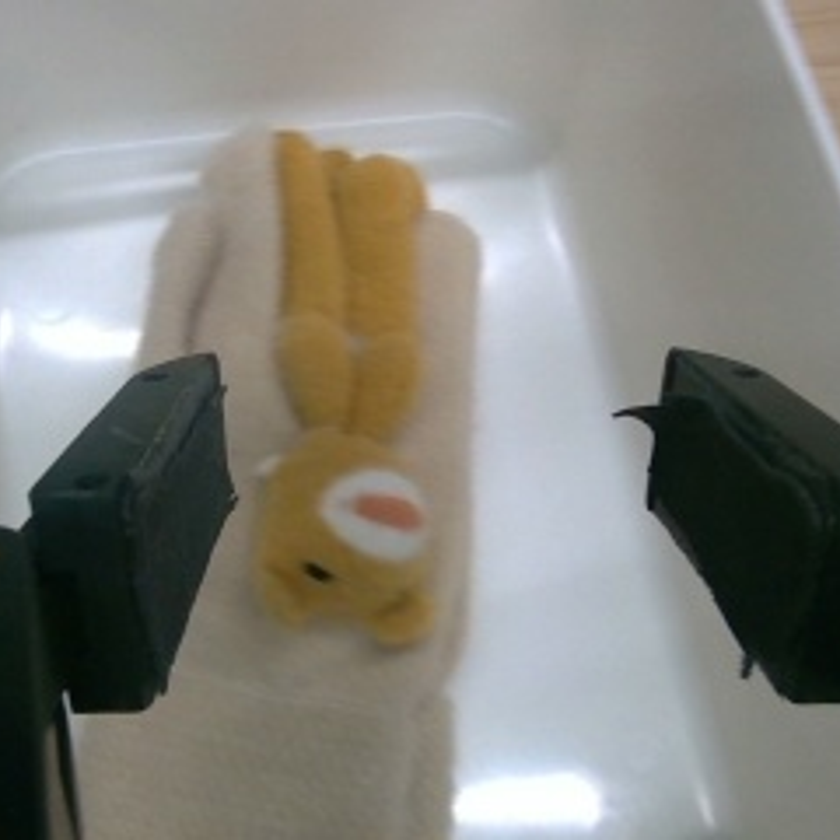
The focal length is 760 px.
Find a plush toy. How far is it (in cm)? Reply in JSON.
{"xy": [344, 530], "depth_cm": 17.8}
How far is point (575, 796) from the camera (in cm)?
20.7
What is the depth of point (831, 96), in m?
0.280
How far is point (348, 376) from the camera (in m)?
0.196
